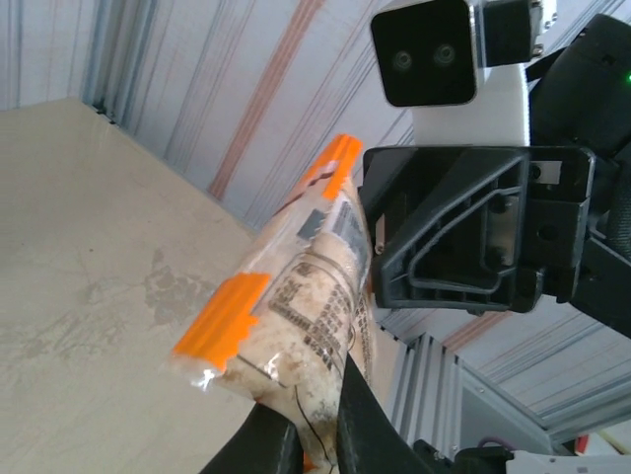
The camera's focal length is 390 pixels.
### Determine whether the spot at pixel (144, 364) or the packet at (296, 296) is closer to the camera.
the packet at (296, 296)

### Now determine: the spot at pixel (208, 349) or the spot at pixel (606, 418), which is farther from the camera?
the spot at pixel (606, 418)

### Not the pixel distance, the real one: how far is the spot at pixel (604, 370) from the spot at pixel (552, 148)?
0.672 metres

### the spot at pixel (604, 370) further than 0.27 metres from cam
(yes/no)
yes

